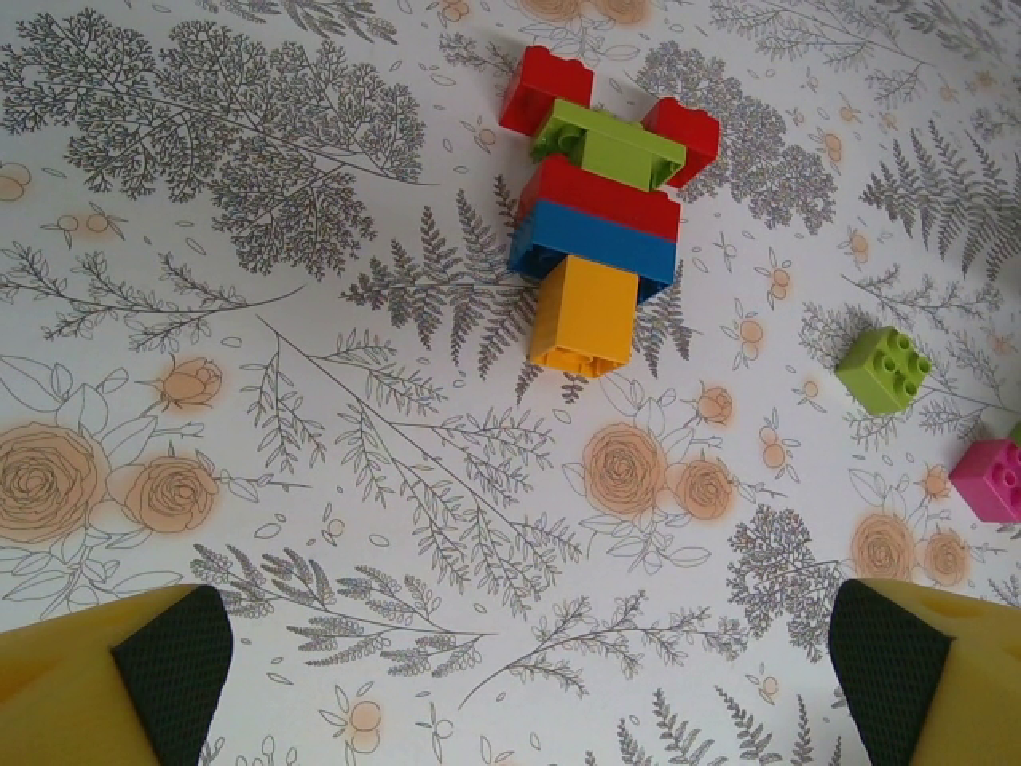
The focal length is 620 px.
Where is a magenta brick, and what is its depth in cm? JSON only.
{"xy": [986, 474], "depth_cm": 31.2}
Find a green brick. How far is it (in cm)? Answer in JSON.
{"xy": [881, 371], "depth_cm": 30.0}
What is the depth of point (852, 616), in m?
0.088
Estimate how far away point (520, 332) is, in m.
0.267
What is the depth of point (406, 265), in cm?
25.6
